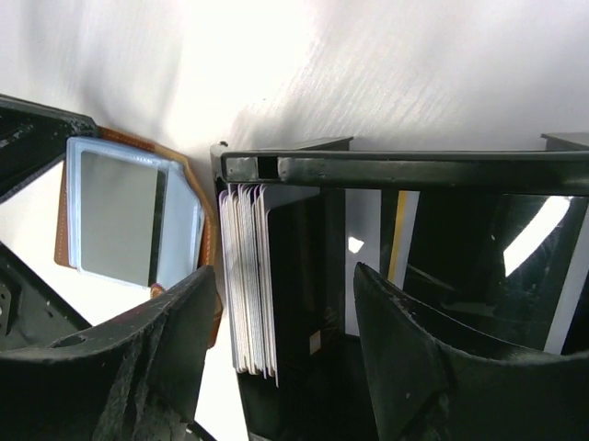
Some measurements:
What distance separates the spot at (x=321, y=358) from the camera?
about 6.8 inches
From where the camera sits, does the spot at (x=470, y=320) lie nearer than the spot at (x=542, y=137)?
no
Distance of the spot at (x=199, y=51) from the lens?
about 7.6 inches
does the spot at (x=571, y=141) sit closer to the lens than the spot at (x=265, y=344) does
yes
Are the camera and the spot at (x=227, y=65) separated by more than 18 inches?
no
